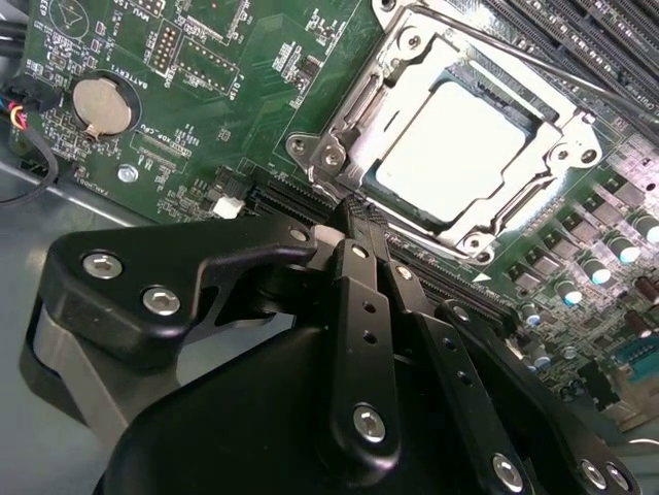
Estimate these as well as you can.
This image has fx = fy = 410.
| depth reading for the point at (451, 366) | 0.08 m. |
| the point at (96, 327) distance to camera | 0.07 m. |
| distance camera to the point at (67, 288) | 0.06 m. |
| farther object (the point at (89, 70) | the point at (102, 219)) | The point at (102, 219). |
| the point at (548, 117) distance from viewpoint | 0.15 m. |
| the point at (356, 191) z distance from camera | 0.16 m. |
